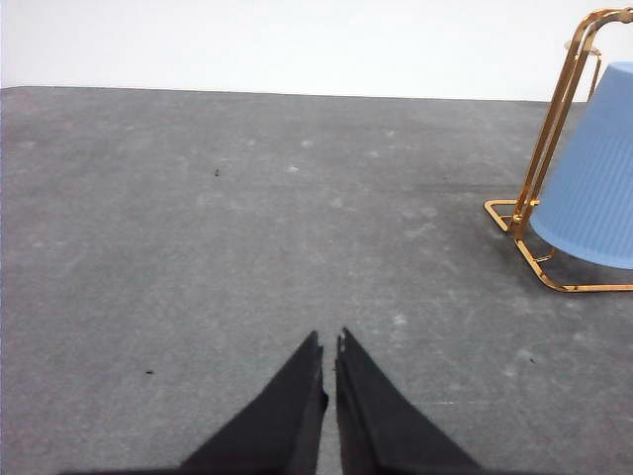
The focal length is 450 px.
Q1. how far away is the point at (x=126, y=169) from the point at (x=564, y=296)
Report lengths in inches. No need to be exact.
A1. Around 16 in.

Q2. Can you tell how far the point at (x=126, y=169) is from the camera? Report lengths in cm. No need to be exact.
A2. Around 46 cm.

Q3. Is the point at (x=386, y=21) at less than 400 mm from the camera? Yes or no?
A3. No.

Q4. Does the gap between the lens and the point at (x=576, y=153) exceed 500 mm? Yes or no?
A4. No.

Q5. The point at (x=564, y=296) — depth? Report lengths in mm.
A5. Around 324 mm.

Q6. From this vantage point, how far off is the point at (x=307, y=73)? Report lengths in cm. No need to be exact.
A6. Around 69 cm.

